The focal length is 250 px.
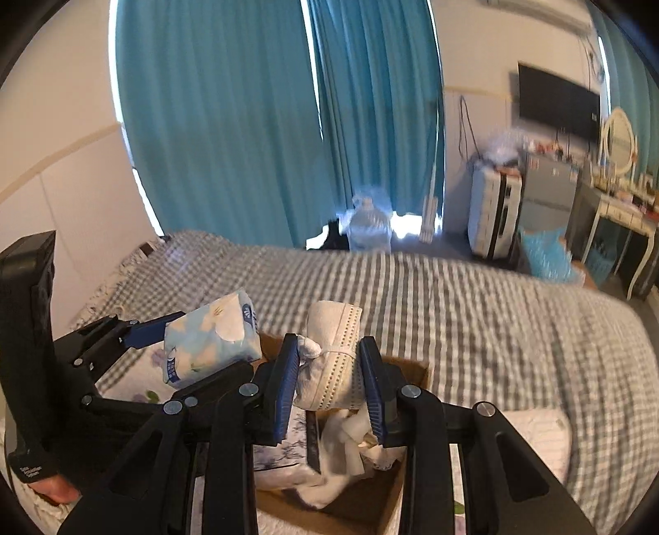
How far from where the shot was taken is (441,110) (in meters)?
1.435

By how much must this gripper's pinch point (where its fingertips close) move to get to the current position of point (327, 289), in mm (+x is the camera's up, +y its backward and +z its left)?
(13, -339, 4)

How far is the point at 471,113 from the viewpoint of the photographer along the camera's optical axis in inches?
51.34

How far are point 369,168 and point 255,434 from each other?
2152 mm

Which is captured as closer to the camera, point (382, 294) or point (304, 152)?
point (382, 294)

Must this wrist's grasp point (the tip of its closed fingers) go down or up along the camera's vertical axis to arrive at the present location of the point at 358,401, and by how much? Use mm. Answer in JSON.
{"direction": "down", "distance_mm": 21}

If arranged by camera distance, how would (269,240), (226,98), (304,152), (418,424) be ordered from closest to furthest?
(418,424) < (226,98) < (269,240) < (304,152)

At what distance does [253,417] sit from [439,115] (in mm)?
2063

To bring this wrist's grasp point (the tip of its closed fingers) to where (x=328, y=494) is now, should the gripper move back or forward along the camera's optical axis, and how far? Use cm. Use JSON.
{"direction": "forward", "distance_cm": 6.8}

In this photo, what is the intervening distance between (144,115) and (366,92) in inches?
63.08

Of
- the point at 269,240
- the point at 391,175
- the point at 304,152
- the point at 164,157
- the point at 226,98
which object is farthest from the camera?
the point at 391,175

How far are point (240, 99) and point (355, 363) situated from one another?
137.8 cm

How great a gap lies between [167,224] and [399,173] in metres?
1.709

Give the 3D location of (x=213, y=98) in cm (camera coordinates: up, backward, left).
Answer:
(82.2, -86.7, 53.2)

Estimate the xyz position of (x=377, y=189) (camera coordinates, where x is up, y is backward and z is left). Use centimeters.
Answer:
(68.1, -188.8, -37.7)

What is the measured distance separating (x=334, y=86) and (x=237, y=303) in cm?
209.8

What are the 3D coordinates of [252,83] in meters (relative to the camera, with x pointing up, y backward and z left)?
(1.042, -1.032, 0.411)

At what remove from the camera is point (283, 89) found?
1.260 metres

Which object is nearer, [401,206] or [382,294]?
[382,294]

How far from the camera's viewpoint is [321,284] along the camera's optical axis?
481 millimetres

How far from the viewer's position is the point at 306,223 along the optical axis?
5.968 ft

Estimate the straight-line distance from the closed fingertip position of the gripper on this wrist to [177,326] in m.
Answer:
0.110

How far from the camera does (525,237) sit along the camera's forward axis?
113.3cm

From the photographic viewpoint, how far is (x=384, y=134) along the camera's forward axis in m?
1.738

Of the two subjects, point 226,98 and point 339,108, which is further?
point 339,108

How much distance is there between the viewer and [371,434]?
0.213m

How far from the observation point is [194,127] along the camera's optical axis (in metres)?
0.844
